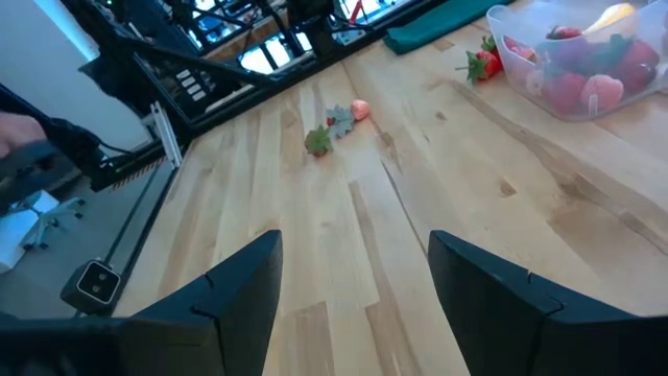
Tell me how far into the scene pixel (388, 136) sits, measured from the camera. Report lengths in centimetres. 41.2 centimetres
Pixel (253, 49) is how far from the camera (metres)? 1.653 metres
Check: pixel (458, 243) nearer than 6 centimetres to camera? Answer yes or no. no
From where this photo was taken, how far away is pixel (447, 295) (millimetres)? 94 millimetres
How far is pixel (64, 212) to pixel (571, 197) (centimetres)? 419.8 centimetres
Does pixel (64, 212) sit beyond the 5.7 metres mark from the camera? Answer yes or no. no
